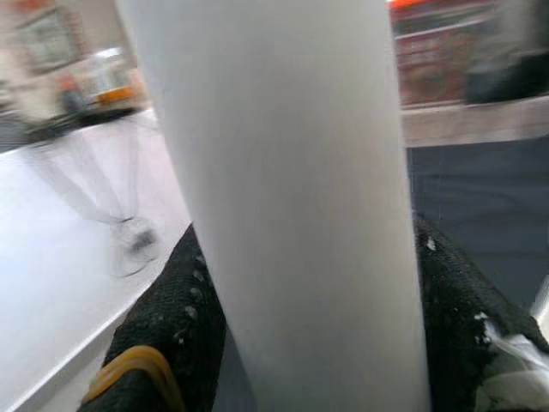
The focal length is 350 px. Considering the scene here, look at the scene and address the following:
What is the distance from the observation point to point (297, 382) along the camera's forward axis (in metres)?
0.06

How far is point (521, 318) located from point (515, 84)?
1.04 metres

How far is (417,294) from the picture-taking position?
61 mm

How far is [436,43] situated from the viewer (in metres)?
0.90

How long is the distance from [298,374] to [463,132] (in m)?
1.04

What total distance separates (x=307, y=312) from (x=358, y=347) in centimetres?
1.0

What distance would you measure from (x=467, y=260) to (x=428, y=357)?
0.065ft

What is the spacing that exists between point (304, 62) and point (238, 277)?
36mm

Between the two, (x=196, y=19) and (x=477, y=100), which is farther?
(x=477, y=100)

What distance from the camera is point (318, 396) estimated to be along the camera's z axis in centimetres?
6.0

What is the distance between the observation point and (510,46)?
0.85 m

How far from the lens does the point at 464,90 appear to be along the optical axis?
36.34 inches

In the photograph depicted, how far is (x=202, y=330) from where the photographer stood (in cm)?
6.3

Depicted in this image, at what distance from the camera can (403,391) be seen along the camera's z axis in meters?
0.06

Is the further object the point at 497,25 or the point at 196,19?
the point at 497,25

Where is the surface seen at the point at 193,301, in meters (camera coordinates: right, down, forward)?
(-0.015, 0.018, 0.062)

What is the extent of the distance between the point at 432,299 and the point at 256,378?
0.120 ft

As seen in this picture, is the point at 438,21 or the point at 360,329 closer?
the point at 360,329

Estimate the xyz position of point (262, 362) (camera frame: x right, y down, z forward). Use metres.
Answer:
(-0.002, 0.029, 0.062)

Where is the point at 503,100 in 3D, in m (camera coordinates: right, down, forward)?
(0.591, -0.271, 0.884)

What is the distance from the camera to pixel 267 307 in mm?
58
